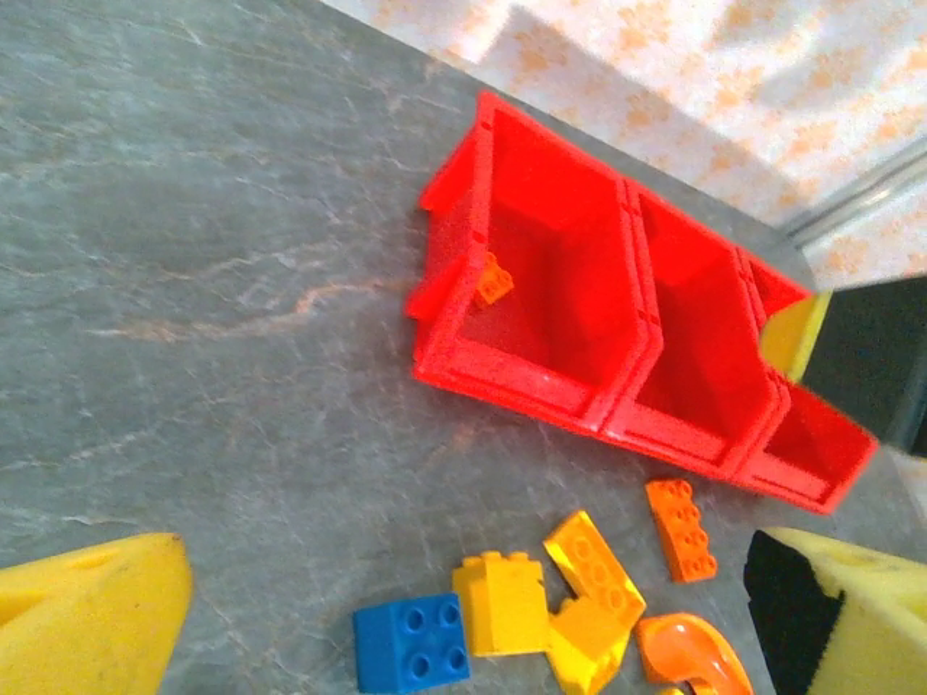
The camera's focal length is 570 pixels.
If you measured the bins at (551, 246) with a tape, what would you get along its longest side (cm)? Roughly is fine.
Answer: 37cm, roughly.
